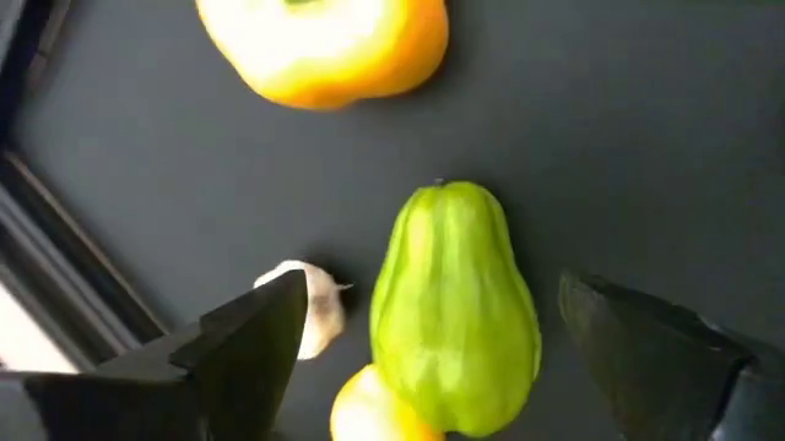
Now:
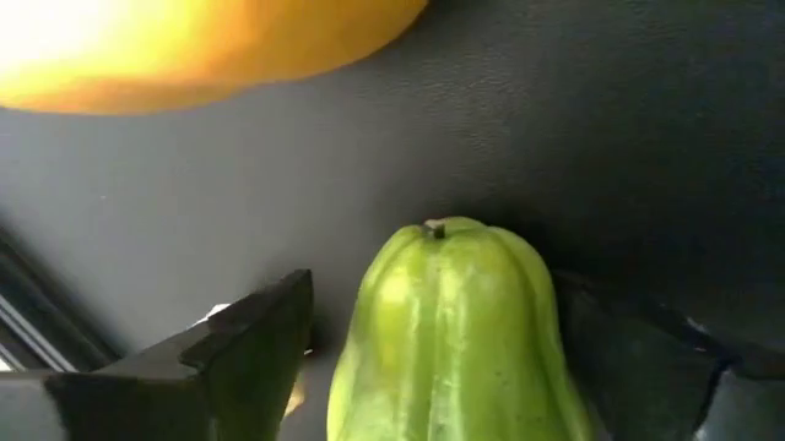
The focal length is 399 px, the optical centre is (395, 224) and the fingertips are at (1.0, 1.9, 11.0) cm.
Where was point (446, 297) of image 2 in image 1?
[447, 221]
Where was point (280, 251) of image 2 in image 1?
[323, 228]
